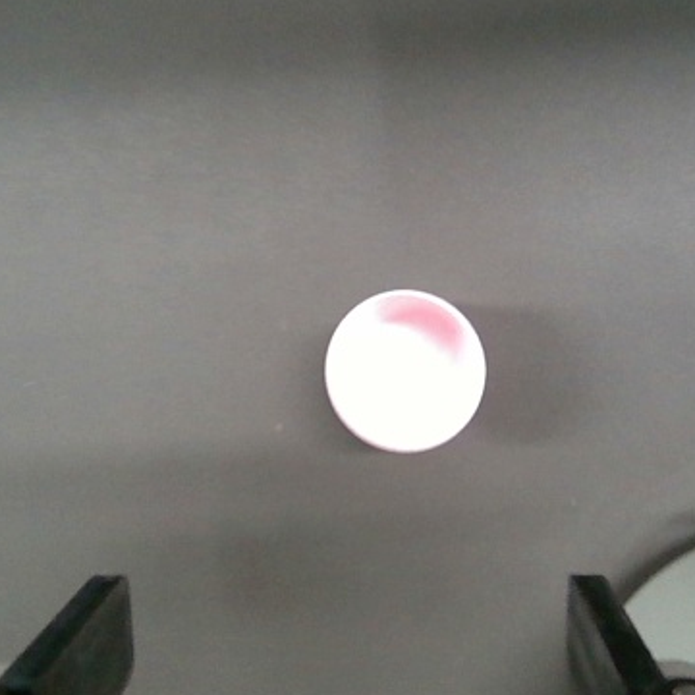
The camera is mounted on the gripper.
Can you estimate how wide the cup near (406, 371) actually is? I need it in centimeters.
Looks like 8 cm.
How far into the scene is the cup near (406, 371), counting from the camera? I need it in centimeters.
It's about 41 cm away.
